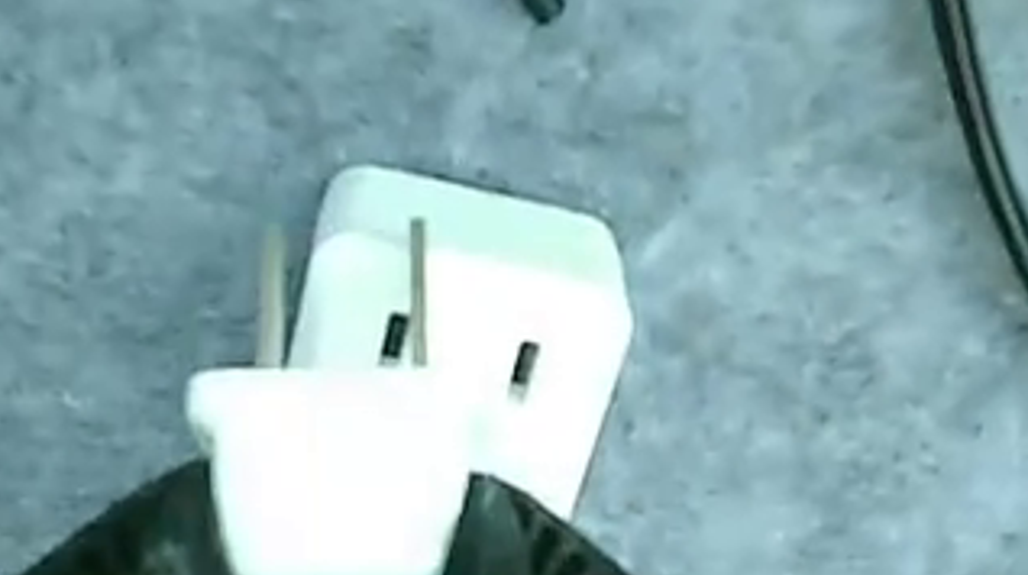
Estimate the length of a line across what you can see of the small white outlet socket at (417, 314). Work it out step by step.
True span ≈ 3.0 cm
Opposite edges: (304, 278), (615, 377)
Span in pixels = √((615 − 304)² + (377 − 278)²) = 326 px
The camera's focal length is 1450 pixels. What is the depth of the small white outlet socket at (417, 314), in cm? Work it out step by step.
Depth = focal length × true span / span in pixels = 1450 × 3.0 / 326 = 13.3 cm
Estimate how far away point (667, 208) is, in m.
0.142
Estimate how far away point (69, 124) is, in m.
0.137
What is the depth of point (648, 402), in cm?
15.3
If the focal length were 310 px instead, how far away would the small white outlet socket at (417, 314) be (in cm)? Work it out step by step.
Depth = focal length × true span / span in pixels = 310 × 3.0 / 326 = 2.9 cm
